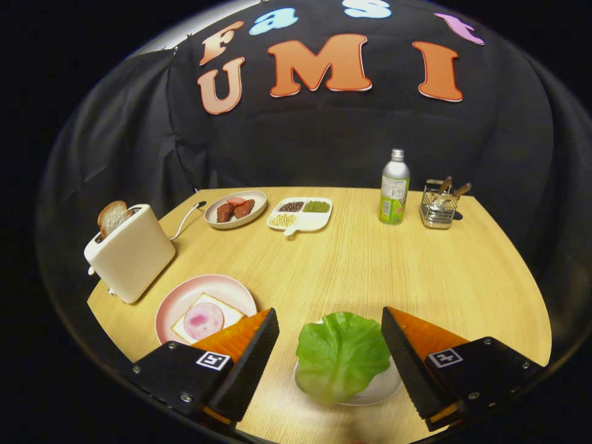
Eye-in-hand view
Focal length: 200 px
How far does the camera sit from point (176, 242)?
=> 528 mm
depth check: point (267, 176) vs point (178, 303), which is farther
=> point (267, 176)
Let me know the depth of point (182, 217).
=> 660 mm
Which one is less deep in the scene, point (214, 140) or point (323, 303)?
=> point (323, 303)
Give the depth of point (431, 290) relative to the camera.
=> 256 mm
